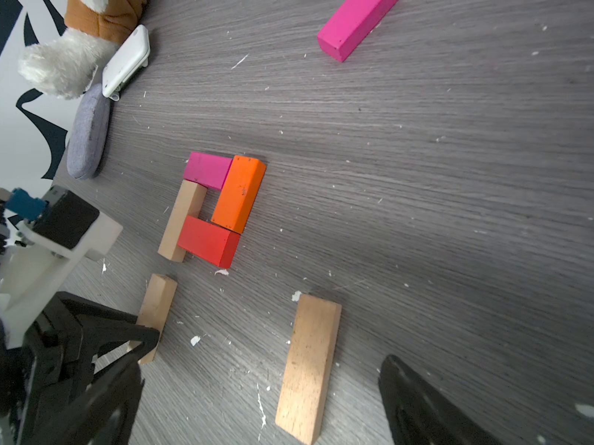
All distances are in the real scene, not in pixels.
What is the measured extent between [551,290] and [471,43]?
13.9cm

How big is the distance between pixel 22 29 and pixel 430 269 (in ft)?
2.495

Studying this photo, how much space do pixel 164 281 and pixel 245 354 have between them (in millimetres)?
105

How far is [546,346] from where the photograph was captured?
126mm

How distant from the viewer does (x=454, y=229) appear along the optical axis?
15.1cm

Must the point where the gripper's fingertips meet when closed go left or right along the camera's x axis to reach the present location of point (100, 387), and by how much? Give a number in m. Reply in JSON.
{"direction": "left", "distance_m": 0.042}

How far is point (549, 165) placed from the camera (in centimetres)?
14.2

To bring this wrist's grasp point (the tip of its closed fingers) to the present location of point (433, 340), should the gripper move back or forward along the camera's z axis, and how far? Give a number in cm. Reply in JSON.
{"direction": "forward", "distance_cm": 4.8}

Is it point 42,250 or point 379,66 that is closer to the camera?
point 42,250

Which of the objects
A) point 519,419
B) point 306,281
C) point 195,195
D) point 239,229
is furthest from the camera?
point 195,195

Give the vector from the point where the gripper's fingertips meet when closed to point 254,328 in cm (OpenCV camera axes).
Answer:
(-2.1, 2.4, 9.3)

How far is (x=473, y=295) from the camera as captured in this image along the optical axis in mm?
140

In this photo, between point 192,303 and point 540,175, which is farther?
point 192,303

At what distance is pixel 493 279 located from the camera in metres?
0.139

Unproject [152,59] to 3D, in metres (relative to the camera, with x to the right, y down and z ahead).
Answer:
(-0.231, -0.242, 0.371)

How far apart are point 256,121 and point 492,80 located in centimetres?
17.1

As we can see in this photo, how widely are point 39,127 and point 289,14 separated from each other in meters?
0.589

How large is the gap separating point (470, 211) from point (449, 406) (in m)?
0.106

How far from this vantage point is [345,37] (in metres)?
0.196

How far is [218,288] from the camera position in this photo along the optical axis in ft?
0.691

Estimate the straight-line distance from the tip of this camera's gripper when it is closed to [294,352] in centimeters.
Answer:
6.7

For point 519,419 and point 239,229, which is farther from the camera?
point 239,229

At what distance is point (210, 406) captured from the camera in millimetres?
188

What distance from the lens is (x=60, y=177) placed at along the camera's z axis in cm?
44.1

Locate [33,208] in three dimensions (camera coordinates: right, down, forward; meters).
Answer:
(-0.157, -0.008, 0.128)

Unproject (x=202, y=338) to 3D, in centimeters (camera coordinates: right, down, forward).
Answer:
(-8.2, 9.3, 20.6)

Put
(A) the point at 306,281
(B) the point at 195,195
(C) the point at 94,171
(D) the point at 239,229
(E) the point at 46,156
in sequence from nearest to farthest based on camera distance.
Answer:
(A) the point at 306,281, (D) the point at 239,229, (B) the point at 195,195, (C) the point at 94,171, (E) the point at 46,156
